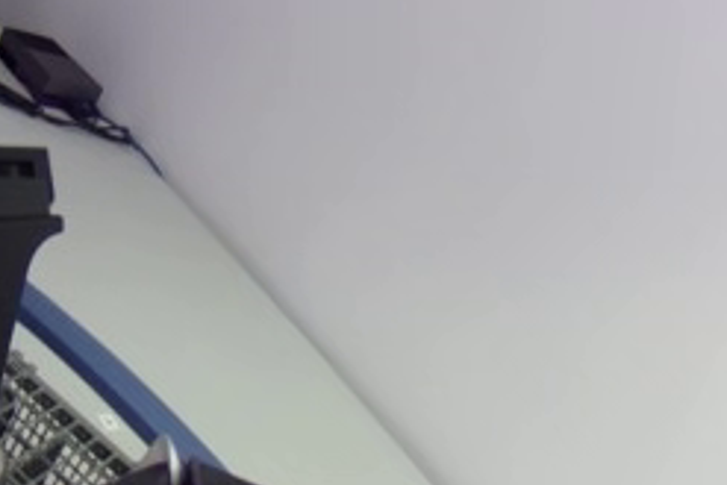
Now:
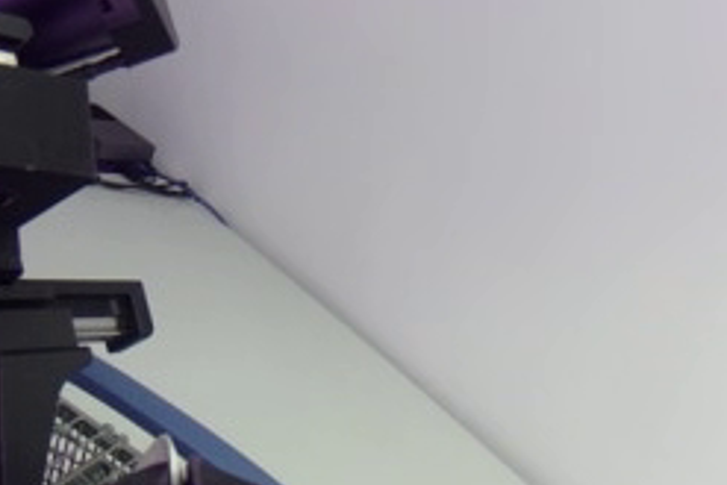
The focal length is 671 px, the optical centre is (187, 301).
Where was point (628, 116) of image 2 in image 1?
[583, 131]
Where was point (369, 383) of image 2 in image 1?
[281, 352]
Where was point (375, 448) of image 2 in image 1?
[279, 416]
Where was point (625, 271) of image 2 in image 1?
[555, 282]
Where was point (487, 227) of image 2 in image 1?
[423, 216]
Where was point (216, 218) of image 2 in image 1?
[152, 169]
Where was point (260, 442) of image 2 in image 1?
[165, 393]
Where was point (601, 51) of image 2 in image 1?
[568, 65]
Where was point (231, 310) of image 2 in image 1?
[153, 258]
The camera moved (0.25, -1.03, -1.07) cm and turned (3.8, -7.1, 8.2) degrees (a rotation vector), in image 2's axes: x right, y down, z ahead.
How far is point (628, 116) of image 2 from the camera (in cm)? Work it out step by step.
Match in image 1: (583, 131)
Lens distortion: too large to triangulate
Estimated depth ≈ 58.8 cm
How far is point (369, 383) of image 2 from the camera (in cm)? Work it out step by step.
Match in image 1: (281, 352)
Lens distortion: small
With the camera's turn undone = (281, 352) rotated by (-3.8, 7.1, -8.2) degrees = (378, 378)
Shift in x = 378 - 369 = 9 px, too small to triangulate
Estimated depth ≈ 79.7 cm
